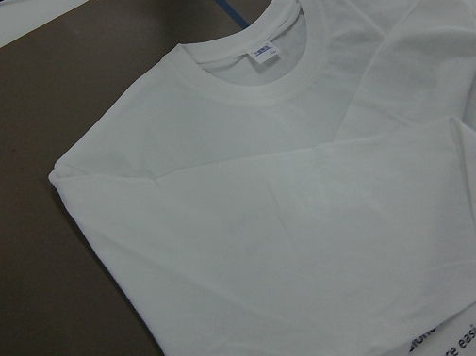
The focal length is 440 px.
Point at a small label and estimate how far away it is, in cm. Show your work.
Position in the image: (269, 50)
Endpoints: (252, 58), (275, 46)
Apparent span = sqrt((275 - 252)**2 + (58 - 46)**2) = 26 px
Physical span ~ 2.9 cm
Distance from the camera = focal length * physical span / apparent span = 440 * 2.9 / 26 = 49.1 cm
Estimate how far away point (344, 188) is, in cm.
41.0
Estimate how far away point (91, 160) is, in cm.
41.8
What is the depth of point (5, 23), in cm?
61.7
